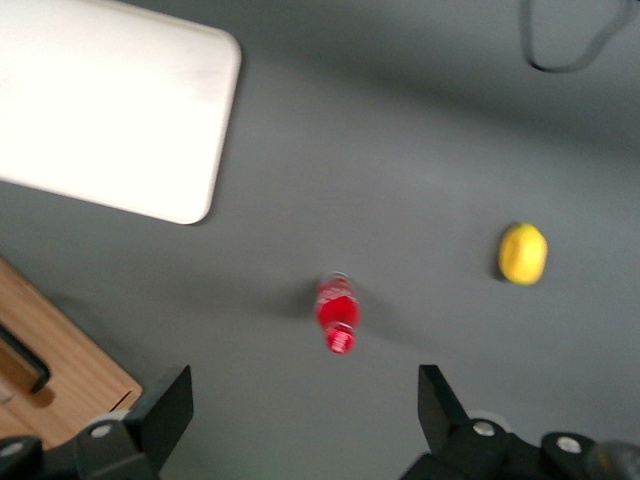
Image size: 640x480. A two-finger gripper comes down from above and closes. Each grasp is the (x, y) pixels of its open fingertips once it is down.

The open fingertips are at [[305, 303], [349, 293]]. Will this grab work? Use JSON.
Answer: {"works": false, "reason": "misses"}

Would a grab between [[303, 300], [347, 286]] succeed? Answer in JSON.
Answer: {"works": false, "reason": "misses"}

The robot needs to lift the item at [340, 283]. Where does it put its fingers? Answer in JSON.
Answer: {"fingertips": [[314, 327], [361, 322]]}

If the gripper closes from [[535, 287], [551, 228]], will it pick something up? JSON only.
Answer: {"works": false, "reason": "slips"}

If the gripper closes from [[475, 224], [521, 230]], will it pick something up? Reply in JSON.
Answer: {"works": false, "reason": "finger_hits_object"}

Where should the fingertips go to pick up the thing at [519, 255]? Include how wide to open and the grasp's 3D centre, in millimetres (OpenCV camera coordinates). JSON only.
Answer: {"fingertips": [[494, 241], [547, 263]], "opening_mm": 87, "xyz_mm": [283, 18, 553]}

